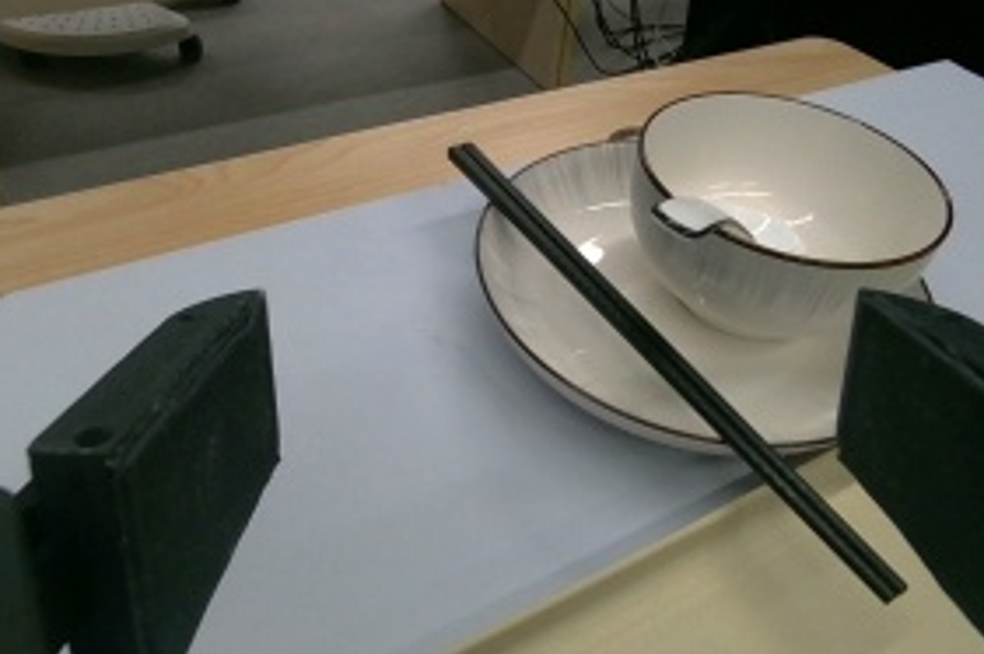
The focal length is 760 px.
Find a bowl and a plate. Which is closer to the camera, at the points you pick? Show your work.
Bowl: at (793, 211), depth: about 31.9 cm
Plate: at (775, 375), depth: about 29.0 cm
Comparison: 29.0 < 31.9
Closer to the camera: plate
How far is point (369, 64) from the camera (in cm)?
172.5
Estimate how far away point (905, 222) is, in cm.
28.6
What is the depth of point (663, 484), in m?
0.26
